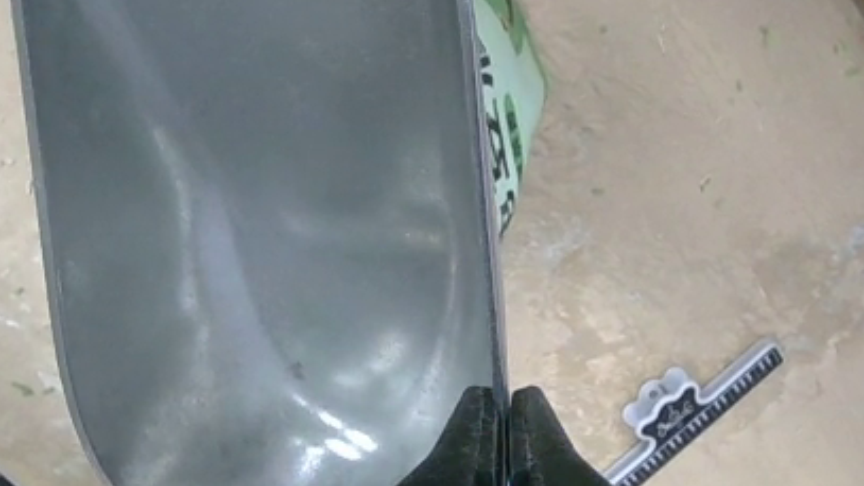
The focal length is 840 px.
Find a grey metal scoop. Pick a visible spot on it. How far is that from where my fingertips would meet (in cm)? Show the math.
Where the fingertips would meet: at (504, 399), depth ≈ 15.0 cm
Grey metal scoop: at (249, 66), depth ≈ 13.1 cm
Ahead = object depth - fingertip depth = 13.1 - 15.0 = -1.9 cm
Right of the fingertips ≈ -4.0 cm
Down from the fingertips ≈ -5.4 cm
Straight-line distance = √(ahead² + right² + down²) = √((-1.9)² + (-4.0)² + (-5.4)²) = 7.0 cm
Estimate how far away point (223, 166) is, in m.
0.15
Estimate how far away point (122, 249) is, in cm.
14.6
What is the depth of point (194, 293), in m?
0.16
